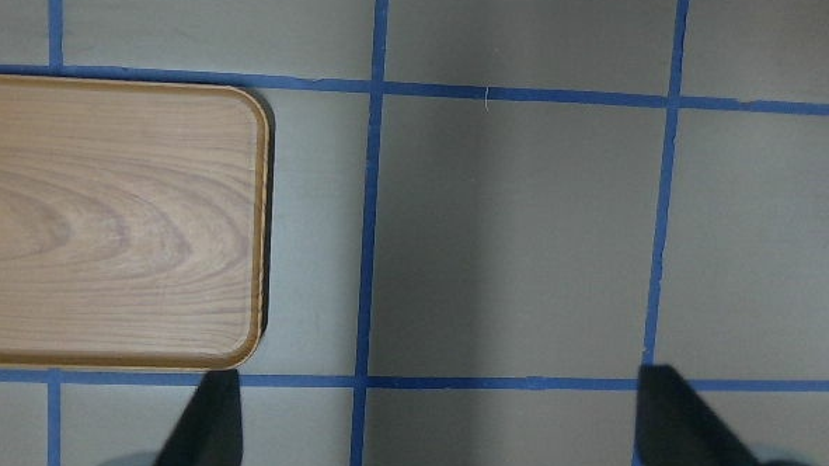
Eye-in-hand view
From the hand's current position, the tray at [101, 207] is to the left.
